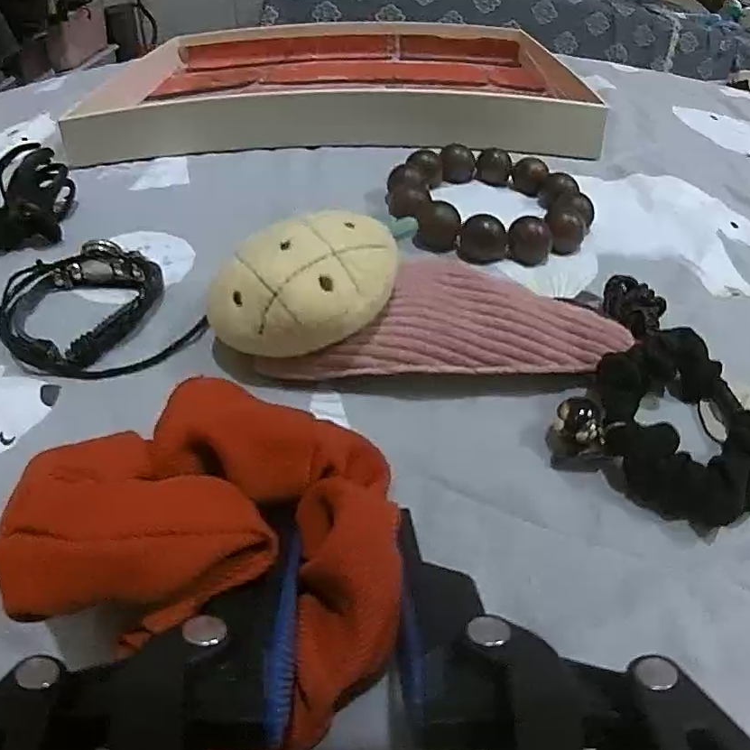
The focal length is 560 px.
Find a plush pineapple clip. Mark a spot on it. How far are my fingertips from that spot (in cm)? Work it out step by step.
Where the fingertips would meet: pixel (347, 534), depth ≈ 12.9 cm
Plush pineapple clip: pixel (306, 285), depth ≈ 14.5 cm
Ahead = object depth − fingertip depth = 14.5 − 12.9 = 1.6 cm
Right of the fingertips ≈ -1.1 cm
Down from the fingertips ≈ -6.2 cm
Distance = √(ahead² + right² + down²) = √(1.6² + (-1.1)² + (-6.2)²) = 6.5 cm
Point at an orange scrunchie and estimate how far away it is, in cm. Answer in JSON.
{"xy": [198, 520], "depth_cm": 9.6}
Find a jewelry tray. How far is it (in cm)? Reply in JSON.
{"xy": [333, 127], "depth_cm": 28.9}
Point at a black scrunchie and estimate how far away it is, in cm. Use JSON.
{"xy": [676, 439], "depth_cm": 12.9}
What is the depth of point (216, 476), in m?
0.118
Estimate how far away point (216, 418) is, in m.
0.122
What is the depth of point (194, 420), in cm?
12.2
